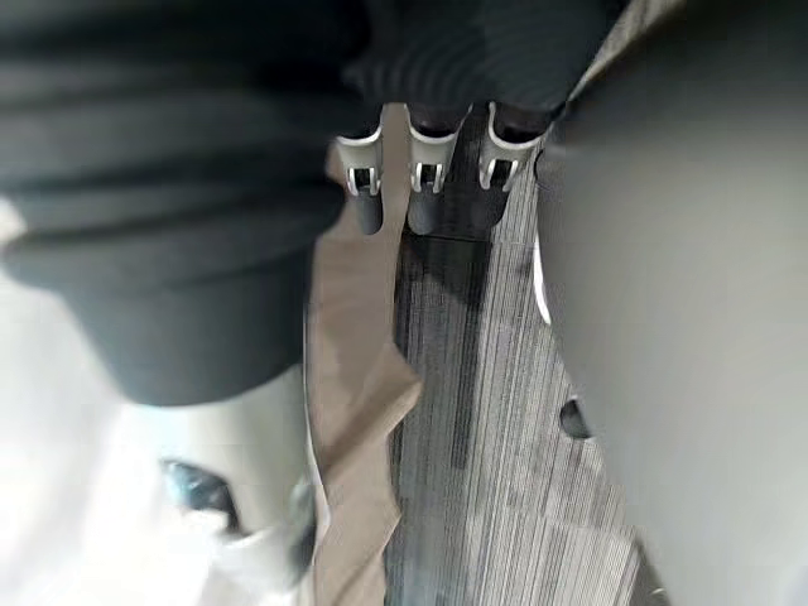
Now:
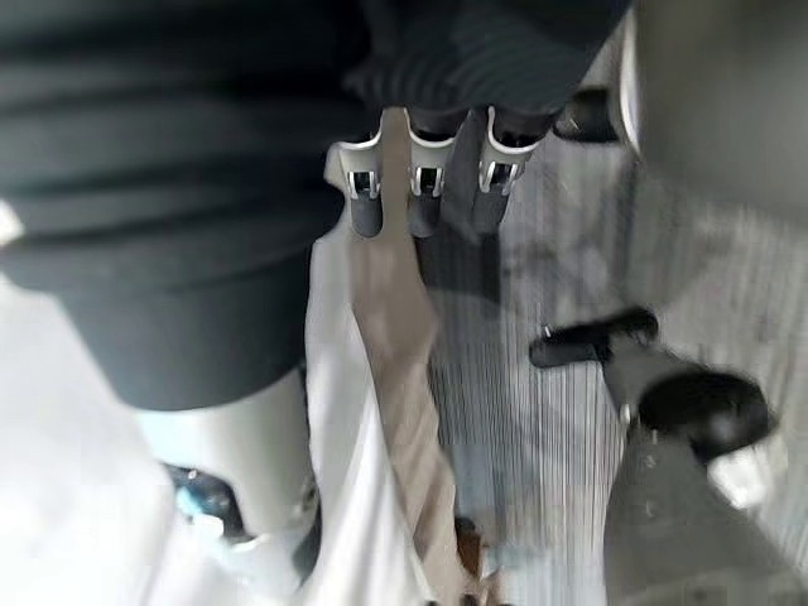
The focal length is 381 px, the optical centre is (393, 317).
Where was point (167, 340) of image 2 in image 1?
on the gripper
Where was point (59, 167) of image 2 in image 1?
on the gripper
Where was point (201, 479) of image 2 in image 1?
on the gripper
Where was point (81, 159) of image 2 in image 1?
on the gripper
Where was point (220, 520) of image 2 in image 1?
on the gripper
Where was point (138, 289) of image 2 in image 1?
on the gripper
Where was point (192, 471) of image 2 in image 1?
on the gripper
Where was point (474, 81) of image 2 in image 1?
on the gripper
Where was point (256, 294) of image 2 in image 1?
on the gripper
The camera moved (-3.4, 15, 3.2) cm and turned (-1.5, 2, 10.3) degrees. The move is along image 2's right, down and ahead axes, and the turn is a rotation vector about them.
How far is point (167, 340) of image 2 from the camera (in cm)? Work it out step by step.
Match in image 1: it moves with the camera, so can't triangulate
Depth ≈ 6.1 cm
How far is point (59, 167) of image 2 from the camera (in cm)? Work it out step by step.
Match in image 1: it moves with the camera, so can't triangulate
Depth ≈ 4.7 cm
